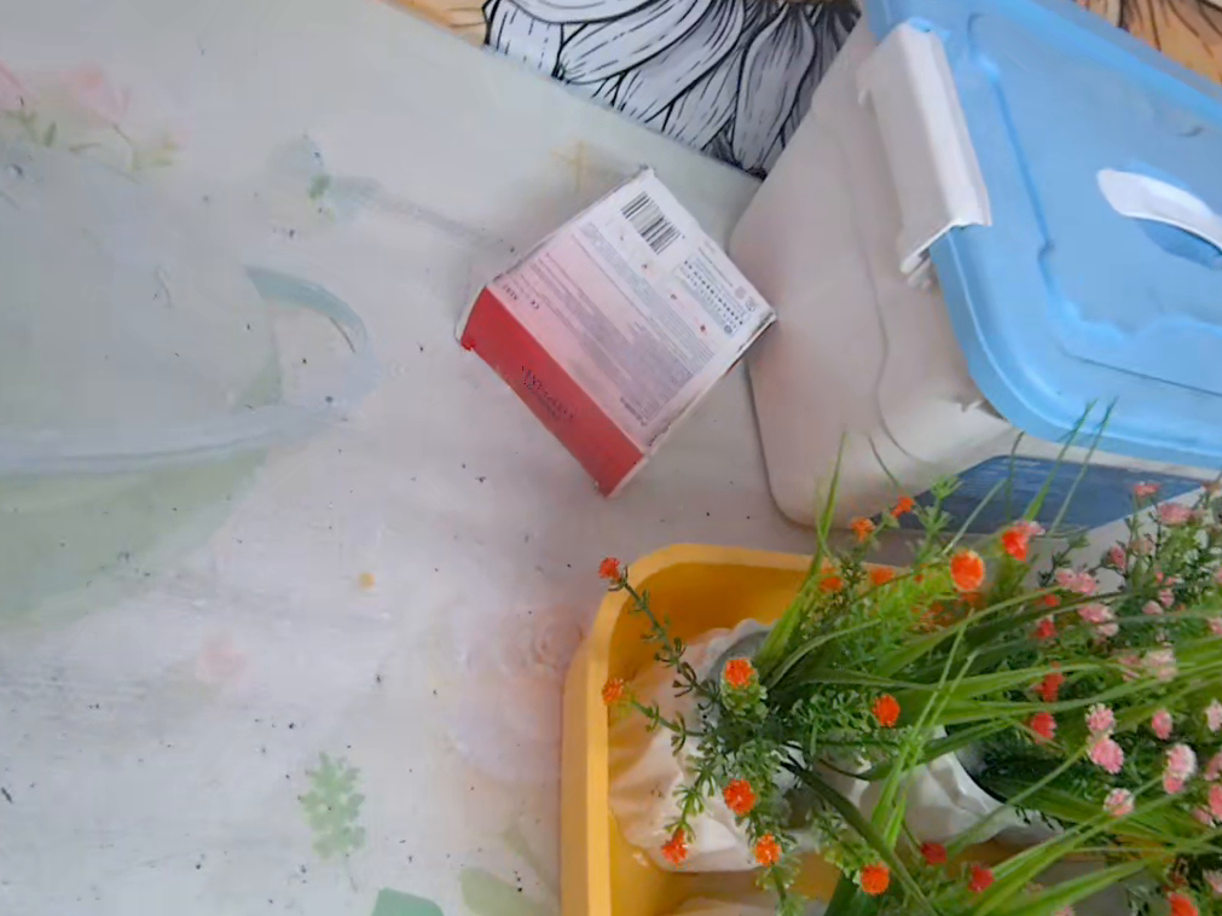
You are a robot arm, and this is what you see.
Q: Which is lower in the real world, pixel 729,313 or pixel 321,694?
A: pixel 321,694
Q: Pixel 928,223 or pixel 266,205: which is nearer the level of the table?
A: pixel 266,205
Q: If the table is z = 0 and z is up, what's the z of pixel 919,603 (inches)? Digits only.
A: 6.3
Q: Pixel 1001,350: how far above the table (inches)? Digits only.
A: 7.0
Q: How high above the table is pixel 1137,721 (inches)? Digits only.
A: 6.4
